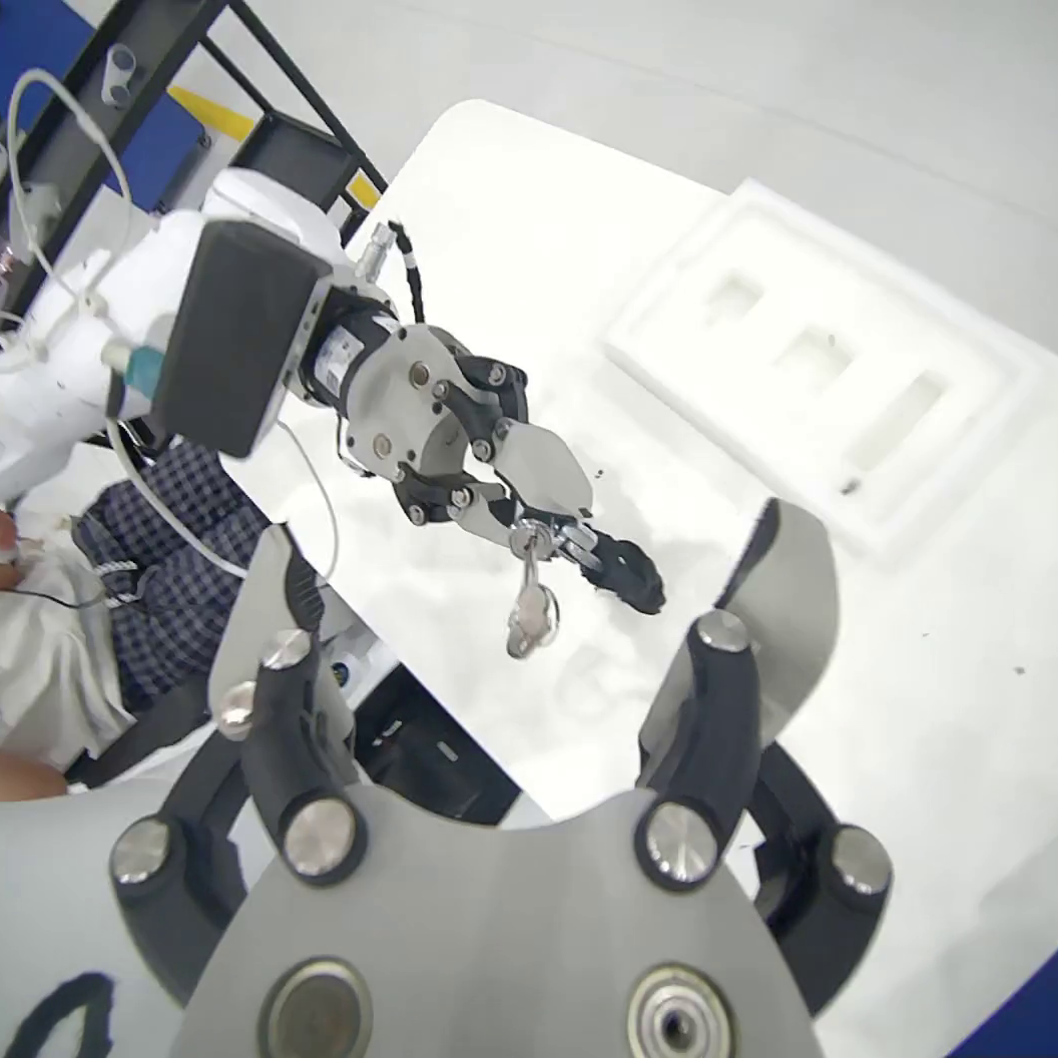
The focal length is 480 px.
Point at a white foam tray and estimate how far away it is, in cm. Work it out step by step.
Position in the image: (852, 384)
Edge pixels: (679, 246), (978, 474)
Size in the image = sqrt((978 - 679)^2 + (474 - 246)^2) = 376 px
Physical size ≈ 33.2 cm
Distance = focal length * physical size / size in the image = 480 * 33.2 / 376 = 42.4 cm
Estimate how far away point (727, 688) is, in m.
0.077
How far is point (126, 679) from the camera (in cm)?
67.7
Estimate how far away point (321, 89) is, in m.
1.522
